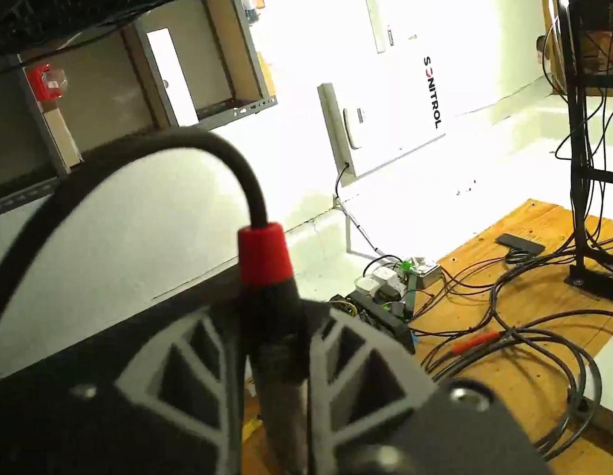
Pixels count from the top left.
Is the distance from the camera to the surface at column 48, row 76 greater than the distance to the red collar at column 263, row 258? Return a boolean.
True
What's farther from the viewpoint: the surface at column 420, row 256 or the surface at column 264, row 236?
The surface at column 420, row 256
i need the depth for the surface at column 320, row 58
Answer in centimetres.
About 191.9 centimeters
